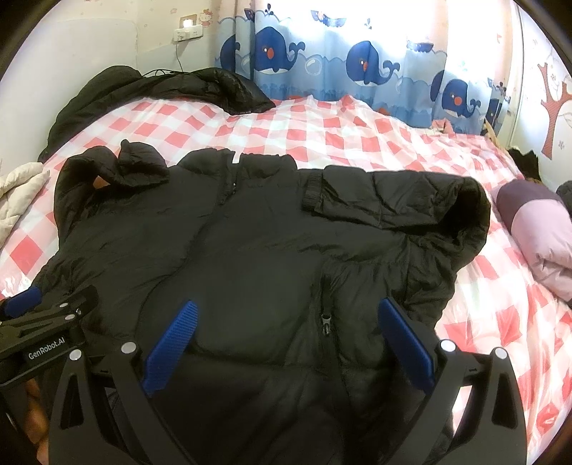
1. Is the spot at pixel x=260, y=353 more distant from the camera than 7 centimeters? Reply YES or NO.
YES.
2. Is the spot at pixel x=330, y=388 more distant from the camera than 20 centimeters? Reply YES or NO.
NO.
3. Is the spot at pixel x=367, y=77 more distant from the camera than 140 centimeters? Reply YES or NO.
NO.
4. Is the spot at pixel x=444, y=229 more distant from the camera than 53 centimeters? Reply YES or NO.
NO.
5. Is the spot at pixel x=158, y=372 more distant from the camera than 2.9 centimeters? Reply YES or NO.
YES.
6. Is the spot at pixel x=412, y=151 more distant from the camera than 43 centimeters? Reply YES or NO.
YES.
